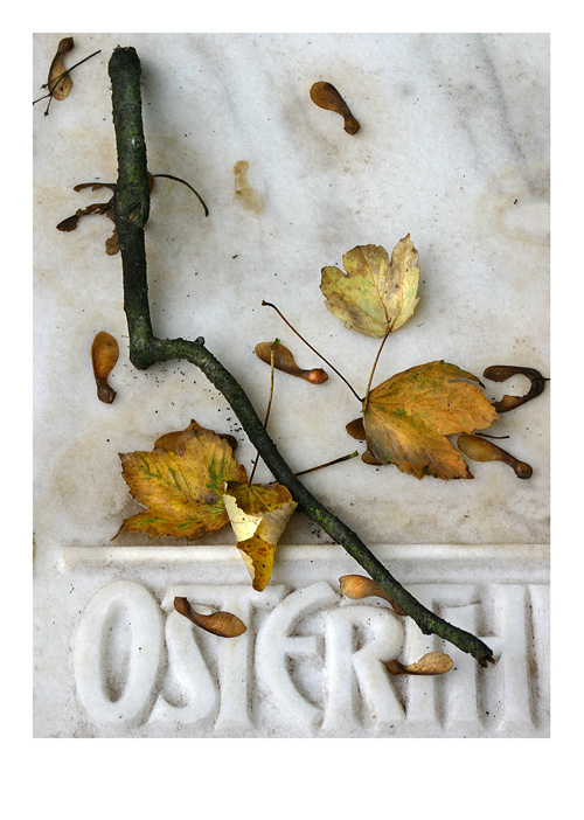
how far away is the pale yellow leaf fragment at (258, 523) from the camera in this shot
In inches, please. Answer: 18.6 in
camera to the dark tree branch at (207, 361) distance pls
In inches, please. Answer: 18.9 in
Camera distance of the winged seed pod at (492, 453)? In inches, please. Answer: 19.5 in
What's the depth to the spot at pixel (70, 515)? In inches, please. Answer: 19.6 in
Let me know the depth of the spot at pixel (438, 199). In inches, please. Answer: 20.1 in
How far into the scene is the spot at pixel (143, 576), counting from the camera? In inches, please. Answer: 19.5 in
